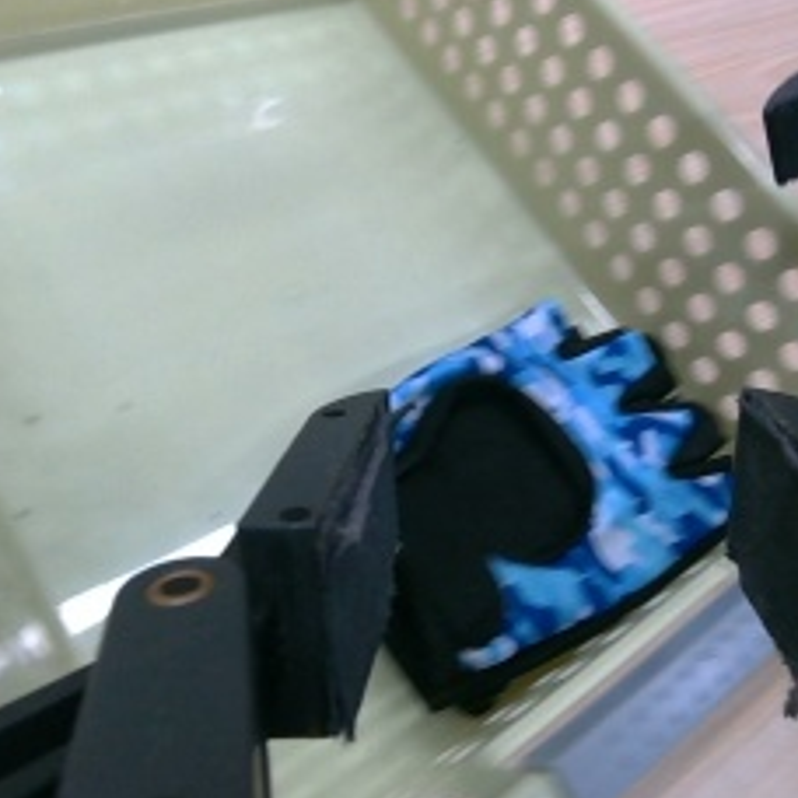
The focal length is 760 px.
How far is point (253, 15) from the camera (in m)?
0.293
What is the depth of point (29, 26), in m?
0.247
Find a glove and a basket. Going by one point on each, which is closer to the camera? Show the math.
Glove: at (561, 470), depth ≈ 20.7 cm
Basket: at (166, 197), depth ≈ 24.3 cm
Compare the depths: 20.7 < 24.3
Closer: glove
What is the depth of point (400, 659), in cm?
18.1
